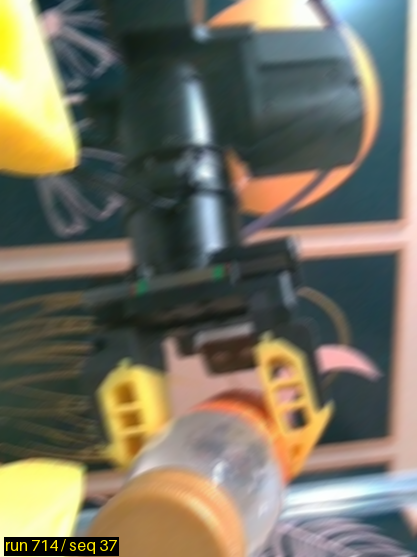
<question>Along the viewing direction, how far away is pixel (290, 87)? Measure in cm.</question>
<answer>23.6 centimeters</answer>
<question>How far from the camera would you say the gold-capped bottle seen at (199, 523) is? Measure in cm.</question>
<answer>11.7 centimeters</answer>
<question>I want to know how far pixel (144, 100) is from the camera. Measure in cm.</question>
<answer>23.7 centimeters</answer>
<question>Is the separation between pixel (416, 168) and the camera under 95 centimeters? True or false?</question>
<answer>true</answer>
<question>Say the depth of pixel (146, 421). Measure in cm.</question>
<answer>19.6 centimeters</answer>
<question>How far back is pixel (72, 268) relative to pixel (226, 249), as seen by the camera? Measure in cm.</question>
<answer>43.4 centimeters</answer>
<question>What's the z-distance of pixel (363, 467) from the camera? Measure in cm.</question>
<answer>75.4 centimeters</answer>
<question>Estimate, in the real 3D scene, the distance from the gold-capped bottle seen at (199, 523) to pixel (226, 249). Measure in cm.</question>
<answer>12.6 centimeters</answer>
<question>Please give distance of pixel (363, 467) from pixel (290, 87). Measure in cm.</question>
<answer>69.0 centimeters</answer>
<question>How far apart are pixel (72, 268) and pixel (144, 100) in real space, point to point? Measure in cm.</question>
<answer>44.8 centimeters</answer>
